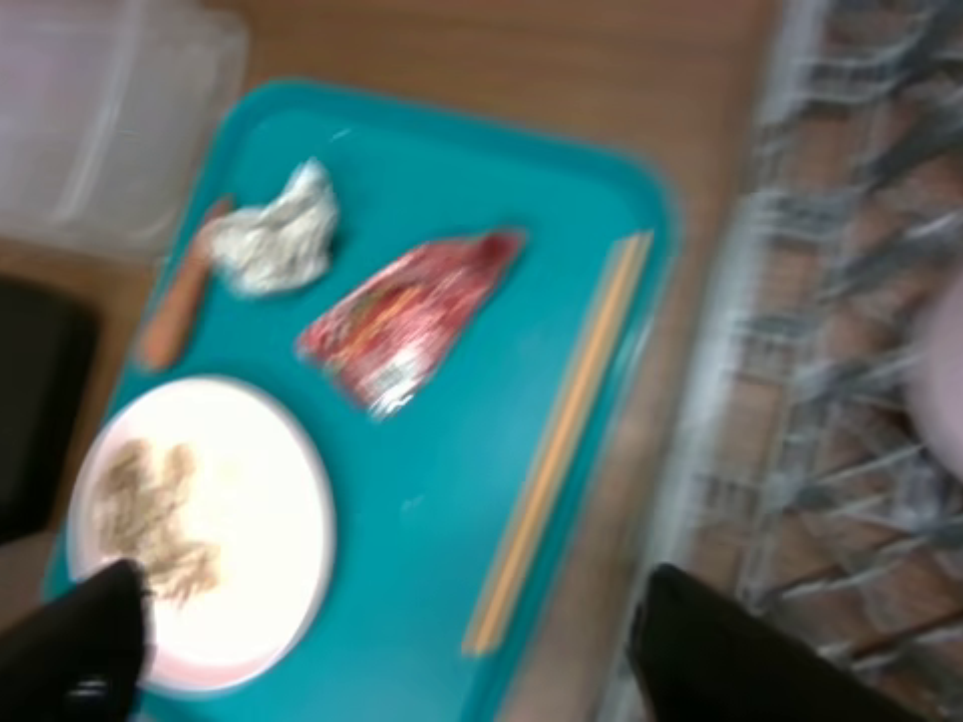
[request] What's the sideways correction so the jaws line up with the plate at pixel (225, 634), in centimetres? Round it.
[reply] Left: 10 cm.
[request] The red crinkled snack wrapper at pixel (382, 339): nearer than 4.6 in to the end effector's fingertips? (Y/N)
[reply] N.
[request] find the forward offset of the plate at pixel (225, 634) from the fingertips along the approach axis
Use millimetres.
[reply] 218 mm.
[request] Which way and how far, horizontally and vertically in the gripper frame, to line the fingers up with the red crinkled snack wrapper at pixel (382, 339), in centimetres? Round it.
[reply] Left: 1 cm, then down: 8 cm.
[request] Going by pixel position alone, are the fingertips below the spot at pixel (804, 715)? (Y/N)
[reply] N.
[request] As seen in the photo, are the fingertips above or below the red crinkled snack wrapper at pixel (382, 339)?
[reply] Below.
